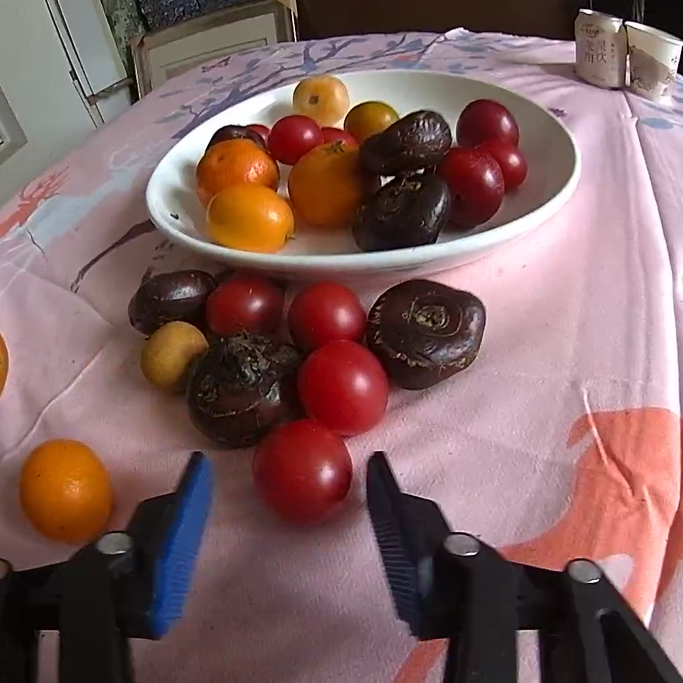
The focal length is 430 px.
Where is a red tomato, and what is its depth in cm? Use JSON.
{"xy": [300, 466], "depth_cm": 11.5}
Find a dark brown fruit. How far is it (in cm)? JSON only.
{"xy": [424, 334], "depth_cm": 13.9}
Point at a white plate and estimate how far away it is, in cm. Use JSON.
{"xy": [288, 262], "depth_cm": 15.5}
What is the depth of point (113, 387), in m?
0.184
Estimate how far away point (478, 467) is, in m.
0.123
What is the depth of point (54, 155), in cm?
118.5
